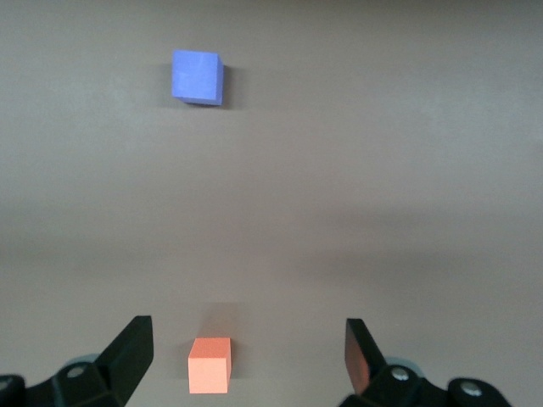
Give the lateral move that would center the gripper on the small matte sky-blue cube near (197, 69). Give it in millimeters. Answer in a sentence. The lateral shift required before the jaws line up with the small matte sky-blue cube near (197, 69) is 88 mm left.
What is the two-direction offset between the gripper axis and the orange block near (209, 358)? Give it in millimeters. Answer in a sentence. Aligning the claw with the orange block near (209, 358) in the gripper frame takes 87 mm left and 222 mm down.
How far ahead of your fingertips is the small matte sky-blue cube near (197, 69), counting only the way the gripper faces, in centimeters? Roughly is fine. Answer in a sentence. The small matte sky-blue cube near (197, 69) lies ahead of the gripper tips, along the gripper axis, by 30 cm.
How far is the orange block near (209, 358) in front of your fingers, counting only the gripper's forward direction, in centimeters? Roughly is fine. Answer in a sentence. The approach depth from the fingertips to the orange block near (209, 358) is about 33 cm.
